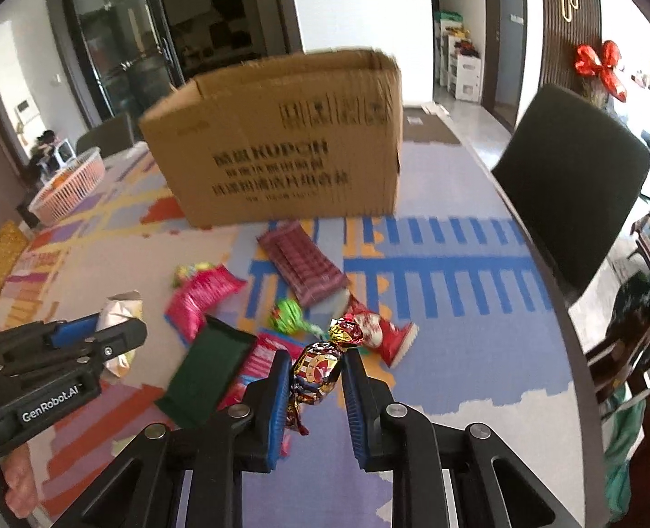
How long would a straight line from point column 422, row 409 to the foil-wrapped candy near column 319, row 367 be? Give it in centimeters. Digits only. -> 10.0
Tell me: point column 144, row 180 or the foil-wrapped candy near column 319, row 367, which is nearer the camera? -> foil-wrapped candy near column 319, row 367
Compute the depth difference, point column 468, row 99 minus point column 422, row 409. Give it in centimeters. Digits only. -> 250.6
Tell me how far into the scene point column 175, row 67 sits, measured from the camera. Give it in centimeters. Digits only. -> 113.5
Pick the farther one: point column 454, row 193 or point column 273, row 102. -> point column 454, row 193
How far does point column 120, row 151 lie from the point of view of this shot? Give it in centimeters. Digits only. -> 68.5
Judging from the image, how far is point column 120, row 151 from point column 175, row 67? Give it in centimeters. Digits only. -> 89.4
